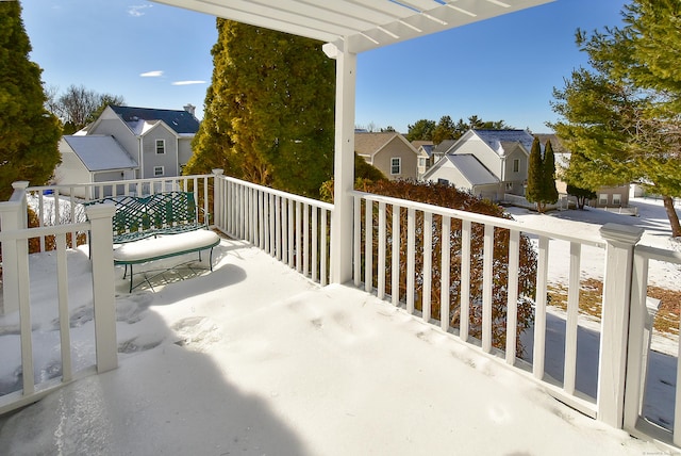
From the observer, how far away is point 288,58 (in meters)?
6.60

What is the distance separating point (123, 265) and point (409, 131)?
22162 mm

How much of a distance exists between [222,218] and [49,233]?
389cm

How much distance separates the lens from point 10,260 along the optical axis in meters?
3.26

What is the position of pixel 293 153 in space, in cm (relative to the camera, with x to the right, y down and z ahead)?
(-75, -117, 666)

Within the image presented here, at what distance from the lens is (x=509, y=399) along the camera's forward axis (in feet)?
6.94

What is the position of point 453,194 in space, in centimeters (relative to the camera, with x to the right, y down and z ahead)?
(112, -33, 415)

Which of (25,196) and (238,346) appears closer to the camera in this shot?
(238,346)

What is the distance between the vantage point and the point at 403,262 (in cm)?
410

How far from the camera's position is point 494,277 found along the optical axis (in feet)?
12.7

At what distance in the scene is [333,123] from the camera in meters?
7.04

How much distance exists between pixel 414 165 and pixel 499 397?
69.2 ft

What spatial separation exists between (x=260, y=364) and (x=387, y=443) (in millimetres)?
886

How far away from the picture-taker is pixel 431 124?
2497 centimetres

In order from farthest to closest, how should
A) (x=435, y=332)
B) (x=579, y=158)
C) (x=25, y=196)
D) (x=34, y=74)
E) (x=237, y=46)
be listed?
(x=579, y=158) → (x=237, y=46) → (x=34, y=74) → (x=25, y=196) → (x=435, y=332)

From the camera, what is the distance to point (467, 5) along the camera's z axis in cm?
261

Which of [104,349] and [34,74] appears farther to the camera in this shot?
[34,74]

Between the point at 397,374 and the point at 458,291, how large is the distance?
2.01m

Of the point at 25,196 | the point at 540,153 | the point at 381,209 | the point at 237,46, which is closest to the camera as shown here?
the point at 381,209

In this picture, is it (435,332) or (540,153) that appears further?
(540,153)

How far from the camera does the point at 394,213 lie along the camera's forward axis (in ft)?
10.7

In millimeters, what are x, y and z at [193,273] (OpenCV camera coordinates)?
(-1498, 460, 4266)

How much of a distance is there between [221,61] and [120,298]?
451 cm
